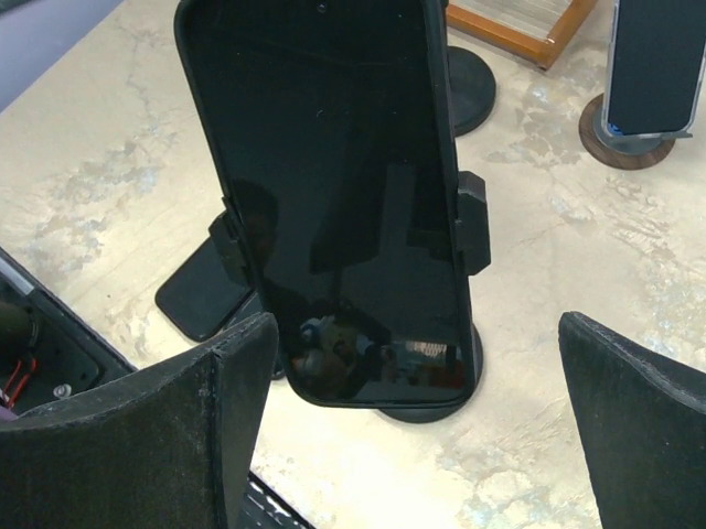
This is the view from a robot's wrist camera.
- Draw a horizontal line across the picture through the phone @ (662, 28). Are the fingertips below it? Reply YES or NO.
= YES
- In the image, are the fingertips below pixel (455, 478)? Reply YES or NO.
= NO
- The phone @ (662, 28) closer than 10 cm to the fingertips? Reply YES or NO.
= NO
